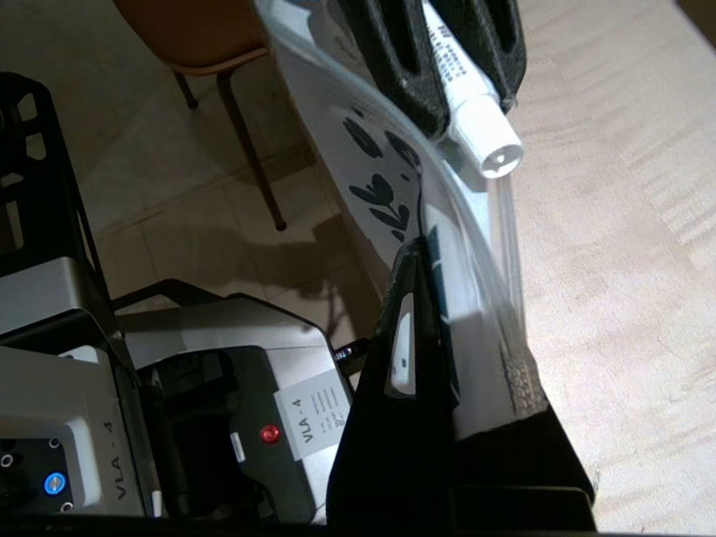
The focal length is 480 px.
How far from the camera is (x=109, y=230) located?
1.17m

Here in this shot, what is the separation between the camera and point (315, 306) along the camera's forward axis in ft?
3.44

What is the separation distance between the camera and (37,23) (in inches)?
55.64

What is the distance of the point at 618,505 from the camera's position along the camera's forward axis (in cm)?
18.2

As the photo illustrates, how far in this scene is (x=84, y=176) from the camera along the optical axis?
1236 mm

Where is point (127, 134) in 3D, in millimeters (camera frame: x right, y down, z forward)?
(-573, -337, 1252)

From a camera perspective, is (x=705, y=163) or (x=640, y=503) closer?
(x=640, y=503)

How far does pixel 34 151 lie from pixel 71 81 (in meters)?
1.00

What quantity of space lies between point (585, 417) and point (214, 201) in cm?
107.9

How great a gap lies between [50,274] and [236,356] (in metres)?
0.35

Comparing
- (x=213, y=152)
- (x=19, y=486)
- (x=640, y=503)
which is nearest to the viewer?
(x=640, y=503)

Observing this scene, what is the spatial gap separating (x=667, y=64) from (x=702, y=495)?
21.0 centimetres

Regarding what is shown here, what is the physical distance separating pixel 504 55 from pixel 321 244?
1012 millimetres

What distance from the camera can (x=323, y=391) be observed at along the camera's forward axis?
71.5 cm

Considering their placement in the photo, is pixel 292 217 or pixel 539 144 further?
pixel 292 217

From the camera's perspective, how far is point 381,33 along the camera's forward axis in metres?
0.09

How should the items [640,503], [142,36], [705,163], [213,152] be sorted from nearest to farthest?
[640,503] < [705,163] < [142,36] < [213,152]

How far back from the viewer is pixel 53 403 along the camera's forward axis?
1.115 feet

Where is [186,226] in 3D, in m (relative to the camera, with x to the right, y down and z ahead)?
(-0.392, -0.098, 1.148)

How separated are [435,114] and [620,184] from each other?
0.18 m

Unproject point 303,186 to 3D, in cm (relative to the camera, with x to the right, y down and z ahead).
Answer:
(-12.3, -19.4, 114.4)

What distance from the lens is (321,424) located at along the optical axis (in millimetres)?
702
